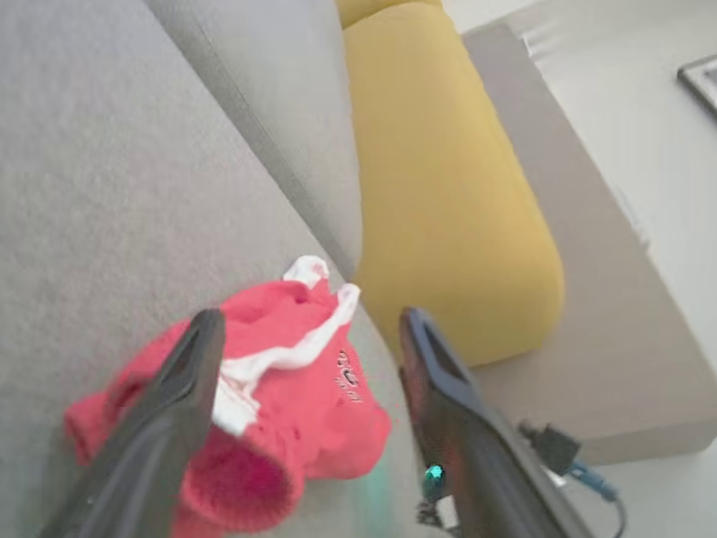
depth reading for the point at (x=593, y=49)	6 ft
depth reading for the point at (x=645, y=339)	3 ft
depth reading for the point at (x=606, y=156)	5 ft
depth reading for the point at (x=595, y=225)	4 ft
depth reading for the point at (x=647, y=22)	6 ft
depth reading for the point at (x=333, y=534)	1 ft
